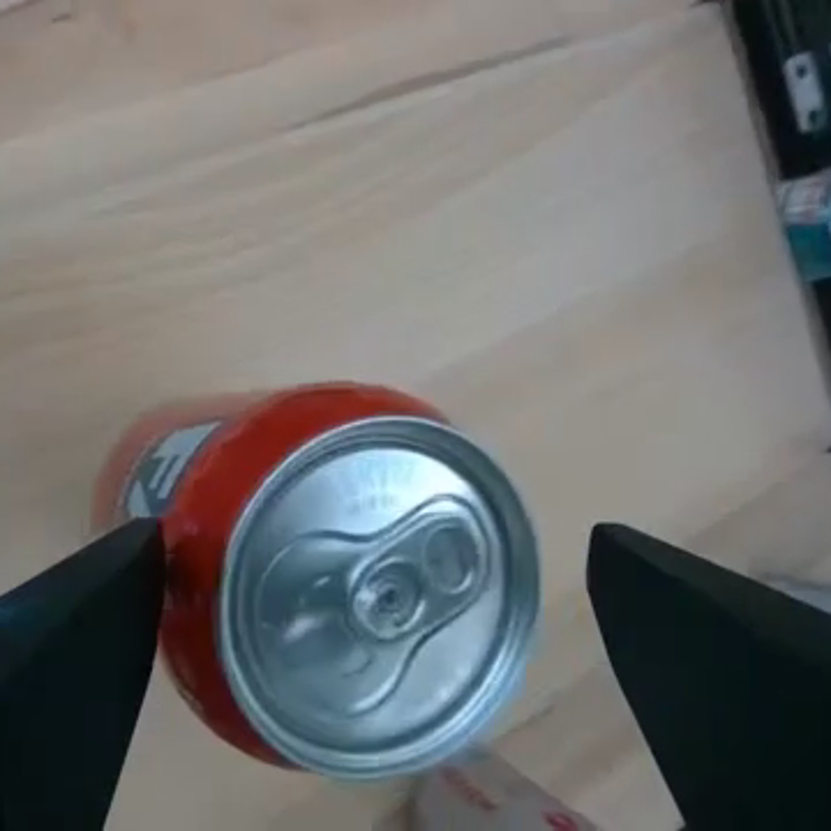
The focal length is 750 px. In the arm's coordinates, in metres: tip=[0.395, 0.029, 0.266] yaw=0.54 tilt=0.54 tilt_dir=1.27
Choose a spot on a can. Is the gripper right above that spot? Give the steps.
Can: pixel (354, 566)
Spot straight below the gripper: (373, 550)
Offset right in the picture ≈ -0.003 m
Offset up in the picture ≈ -0.002 m
Picture right, in the arm's axes = (cos(yaw), sin(yaw)) = (cos(0.54), sin(0.54)) = (0.858, 0.514)
Picture up, in the arm's axes = (-sin(yaw), cos(yaw)) = (-0.514, 0.858)
Move = offset right × picture right + offset up × picture up = -0.003 × (0.858, 0.514) + (-0.002) × (-0.514, 0.858) = (-0.002, -0.003) m
Goal = tip + move = (0.395, 0.029) + (-0.002, -0.003) = (0.393, 0.026) m
Distance to move = √((-0.002)² + (-0.003)²) = 0.004 m
Lined up (within 0.02 m)? 0.004 < 0.02, so yes
